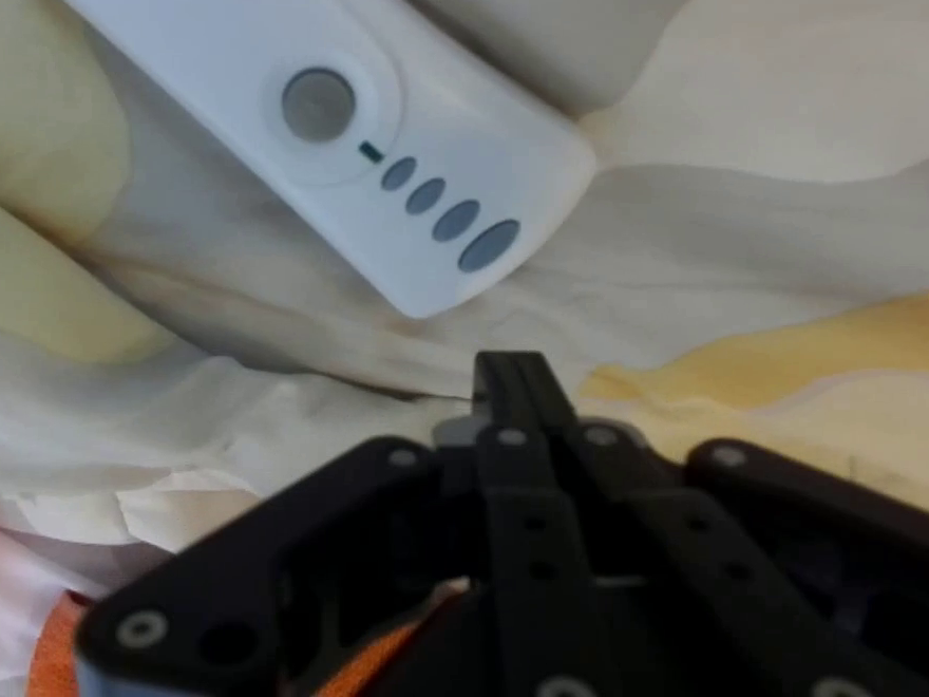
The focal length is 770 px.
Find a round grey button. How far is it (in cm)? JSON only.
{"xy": [320, 98], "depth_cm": 15.7}
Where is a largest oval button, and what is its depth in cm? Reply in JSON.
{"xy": [498, 236], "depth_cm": 17.9}
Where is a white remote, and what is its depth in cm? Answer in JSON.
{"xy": [414, 154], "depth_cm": 16.5}
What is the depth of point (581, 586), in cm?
8.6
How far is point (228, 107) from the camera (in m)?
0.16
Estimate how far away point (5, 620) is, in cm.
28.9
